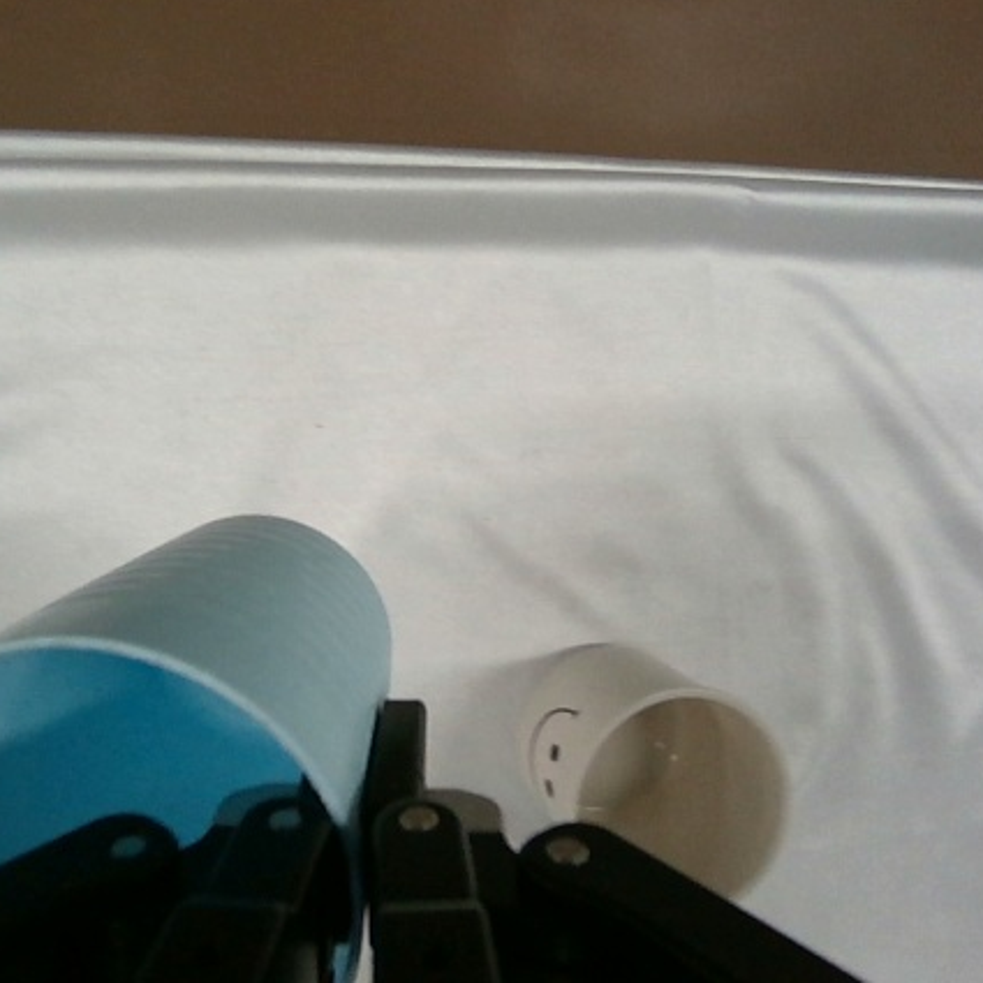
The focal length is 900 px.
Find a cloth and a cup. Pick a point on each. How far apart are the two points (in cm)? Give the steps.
Cloth: at (796, 433), depth ≈ 44.1 cm
Cup: at (637, 750), depth ≈ 42.3 cm
Offset across the image ≈ 17.2 cm
Depth offset = 44.1 - 42.3 = 1.8 cm
Distance = sqrt(offset across the image^2 + depth offset^2) = sqrt(17.2^2 + 1.8^2) = 17.3 cm
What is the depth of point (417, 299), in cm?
40.8
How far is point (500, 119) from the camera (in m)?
0.413
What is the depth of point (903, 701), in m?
0.455
